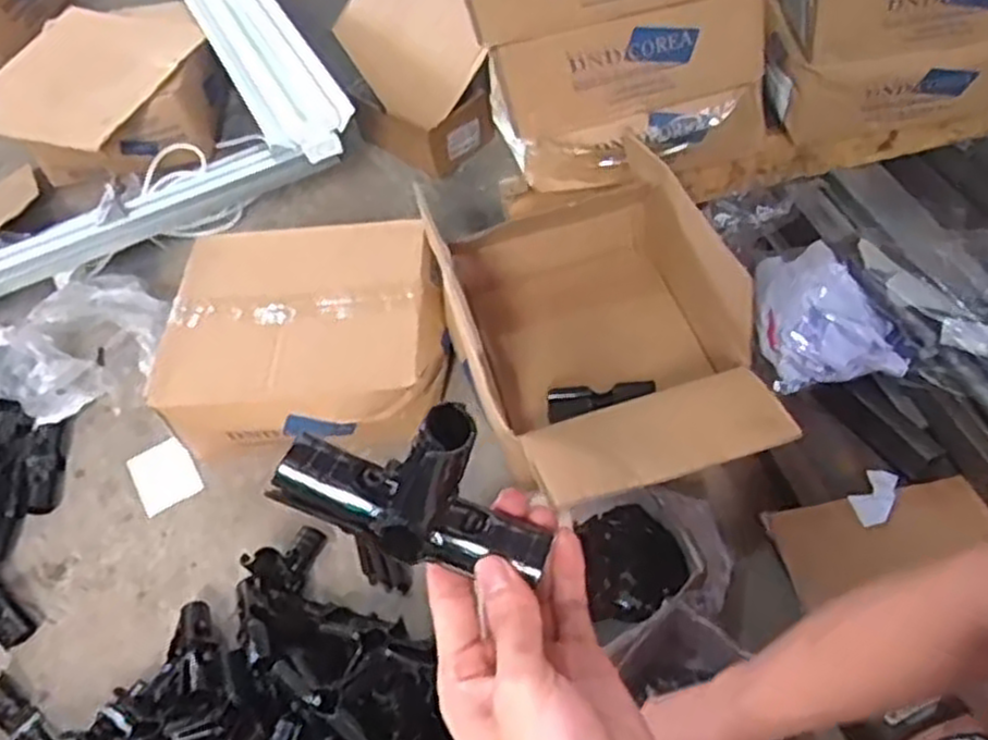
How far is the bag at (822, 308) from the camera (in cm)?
104.3
